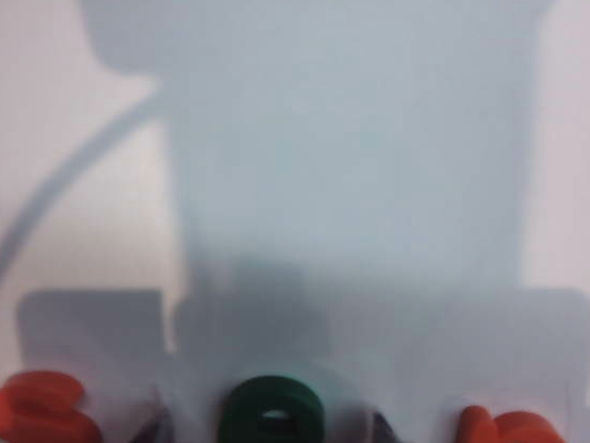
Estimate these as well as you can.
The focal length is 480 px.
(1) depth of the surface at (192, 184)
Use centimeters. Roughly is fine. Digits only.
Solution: 9
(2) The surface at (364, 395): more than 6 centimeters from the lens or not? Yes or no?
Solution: Yes.
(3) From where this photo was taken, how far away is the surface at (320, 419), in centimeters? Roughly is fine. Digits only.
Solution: 10
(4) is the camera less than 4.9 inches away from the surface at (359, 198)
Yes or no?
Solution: Yes.
